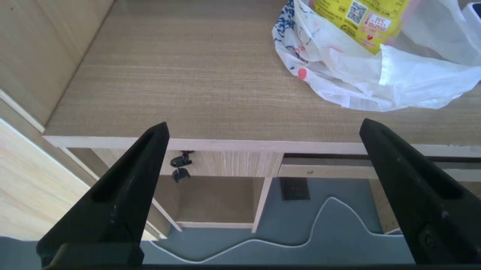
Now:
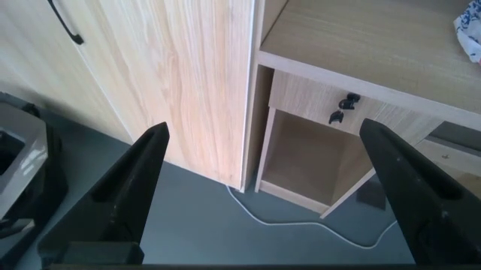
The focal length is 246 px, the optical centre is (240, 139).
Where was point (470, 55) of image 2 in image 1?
[290, 69]
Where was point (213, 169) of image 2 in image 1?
hidden
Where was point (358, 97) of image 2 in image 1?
[189, 151]
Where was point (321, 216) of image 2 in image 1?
[252, 230]
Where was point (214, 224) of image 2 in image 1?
out of view
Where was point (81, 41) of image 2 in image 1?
out of view
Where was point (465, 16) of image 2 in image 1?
[280, 25]
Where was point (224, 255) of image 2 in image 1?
out of view
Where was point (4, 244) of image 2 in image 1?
out of view
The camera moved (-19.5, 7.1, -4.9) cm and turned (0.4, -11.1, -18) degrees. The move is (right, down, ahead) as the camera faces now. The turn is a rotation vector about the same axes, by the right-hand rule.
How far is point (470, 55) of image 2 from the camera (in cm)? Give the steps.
Match in image 1: (290, 69)
Lens distortion: small
Without the rotation = (290, 69) rotated by (-0.4, 11.1, 18) degrees = (362, 94)
Parallax in x = 362 - 470 = -108 px
Pixels from centre = 362 - 240 = 122 px
Depth = (focal length * move right - pixels from centre * move ahead) / parallax = (246 * (-19.5) - 122 * (-4.9)) / (-108) = (-4797 - (-597.8)) / (-108) = -4199.2 / (-108) = 38.9 cm
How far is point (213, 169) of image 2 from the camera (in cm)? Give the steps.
Match in image 1: hidden, so can't triangulate
Depth: about 78.5 cm
